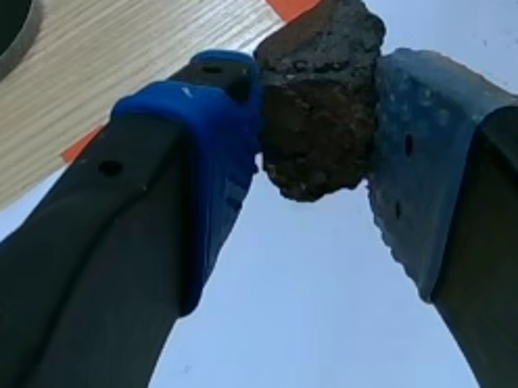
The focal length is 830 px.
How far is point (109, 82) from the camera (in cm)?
32.8
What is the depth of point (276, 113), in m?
0.146
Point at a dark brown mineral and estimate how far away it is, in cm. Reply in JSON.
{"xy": [320, 63], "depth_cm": 14.5}
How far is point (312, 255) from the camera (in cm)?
28.9
